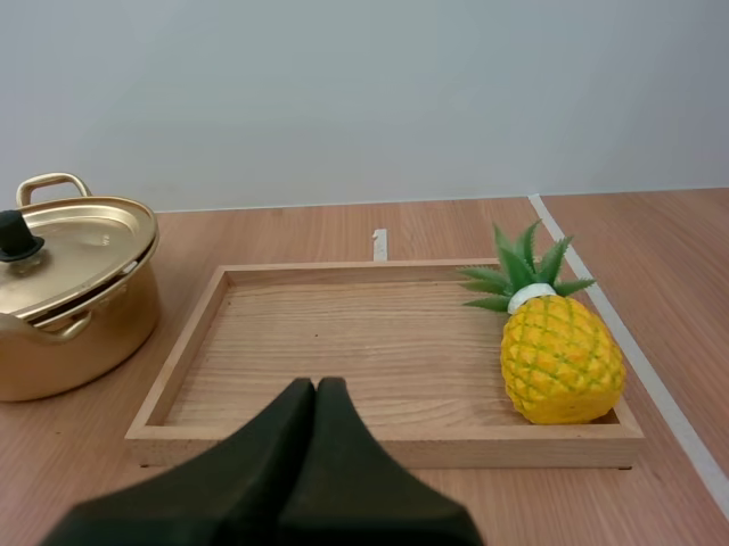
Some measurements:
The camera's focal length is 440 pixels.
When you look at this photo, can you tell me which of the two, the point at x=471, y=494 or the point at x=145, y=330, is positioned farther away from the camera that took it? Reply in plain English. The point at x=145, y=330.
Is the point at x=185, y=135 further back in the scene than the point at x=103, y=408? yes
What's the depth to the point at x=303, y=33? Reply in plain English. I'd estimate 38.6 cm.
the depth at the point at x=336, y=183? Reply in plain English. Close to 47.1 cm.
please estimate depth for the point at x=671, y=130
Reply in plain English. 42.8 cm, roughly.
